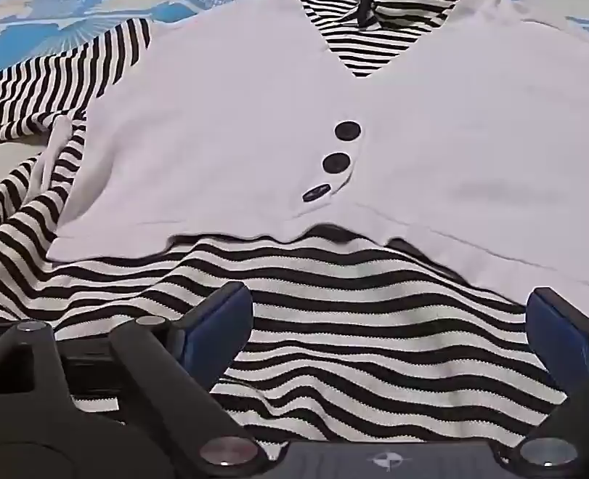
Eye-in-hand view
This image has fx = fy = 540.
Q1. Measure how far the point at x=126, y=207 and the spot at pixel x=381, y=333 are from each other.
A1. 21.1 centimetres

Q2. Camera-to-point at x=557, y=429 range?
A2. 6.1 centimetres

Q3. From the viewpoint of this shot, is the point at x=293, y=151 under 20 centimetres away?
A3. no

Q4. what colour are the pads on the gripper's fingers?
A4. dark blue

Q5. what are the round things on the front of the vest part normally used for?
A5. fastening clothing

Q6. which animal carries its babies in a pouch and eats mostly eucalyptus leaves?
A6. the koala carries its babies in a pouch and eats mostly eucalyptus leaves.

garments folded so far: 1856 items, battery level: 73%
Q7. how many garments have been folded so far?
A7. 1856 items have been folded so far.

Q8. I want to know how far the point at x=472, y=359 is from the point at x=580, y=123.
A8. 25.2 centimetres

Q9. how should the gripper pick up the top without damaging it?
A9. pinch the fabric gently, avoid the buttons

